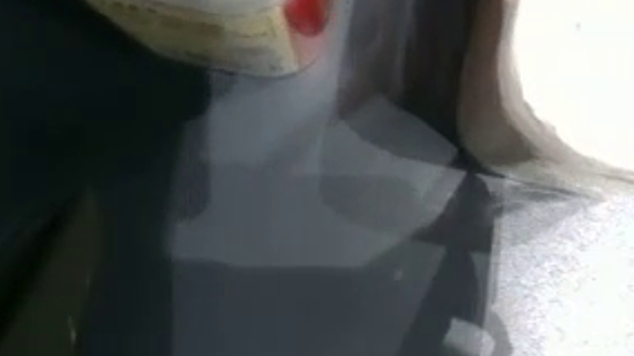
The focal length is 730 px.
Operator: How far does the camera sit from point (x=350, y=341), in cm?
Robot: The depth is 19.0 cm.
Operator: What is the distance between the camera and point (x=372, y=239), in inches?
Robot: Looks like 7.5 in.
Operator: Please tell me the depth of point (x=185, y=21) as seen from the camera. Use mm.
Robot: It's 133 mm away.
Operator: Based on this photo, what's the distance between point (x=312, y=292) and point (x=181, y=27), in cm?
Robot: That's roughly 8.0 cm.
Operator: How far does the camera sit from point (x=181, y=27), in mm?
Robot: Somewhere near 142 mm.
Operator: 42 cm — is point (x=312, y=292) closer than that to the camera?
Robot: yep
